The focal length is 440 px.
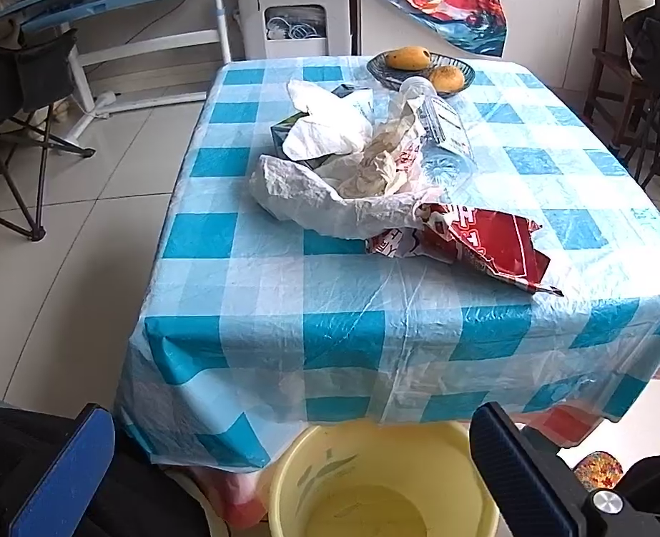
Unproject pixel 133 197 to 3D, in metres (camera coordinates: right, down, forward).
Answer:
(-0.534, -0.197, 1.112)

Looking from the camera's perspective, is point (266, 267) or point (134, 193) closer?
point (266, 267)

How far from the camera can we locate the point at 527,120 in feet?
1.641

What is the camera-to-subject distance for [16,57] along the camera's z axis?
0.771 meters

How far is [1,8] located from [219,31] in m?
0.734

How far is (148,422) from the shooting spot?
335 mm

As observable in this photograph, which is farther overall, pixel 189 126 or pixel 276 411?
pixel 189 126

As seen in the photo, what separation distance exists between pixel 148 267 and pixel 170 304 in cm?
69.9

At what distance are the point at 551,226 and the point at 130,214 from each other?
100.8 centimetres

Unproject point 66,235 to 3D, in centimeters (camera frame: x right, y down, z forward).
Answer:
(-69.0, -9.4, 101.3)

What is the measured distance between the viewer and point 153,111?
1479mm

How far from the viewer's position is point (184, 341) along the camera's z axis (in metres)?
0.288

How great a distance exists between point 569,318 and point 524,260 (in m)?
0.057

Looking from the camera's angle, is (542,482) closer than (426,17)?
Yes

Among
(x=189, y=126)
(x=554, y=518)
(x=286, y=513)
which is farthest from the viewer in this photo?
(x=189, y=126)

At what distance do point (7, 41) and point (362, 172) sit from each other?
1653mm

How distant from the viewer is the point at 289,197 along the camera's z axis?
0.334m

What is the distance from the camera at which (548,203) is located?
382 mm

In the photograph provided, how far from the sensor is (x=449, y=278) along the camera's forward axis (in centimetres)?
31.5

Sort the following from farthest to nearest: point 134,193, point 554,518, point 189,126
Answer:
point 189,126, point 134,193, point 554,518

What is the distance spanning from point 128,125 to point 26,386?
1.045 meters

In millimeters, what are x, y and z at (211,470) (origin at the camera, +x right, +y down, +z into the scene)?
(-114, 198, 390)

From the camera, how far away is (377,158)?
314mm
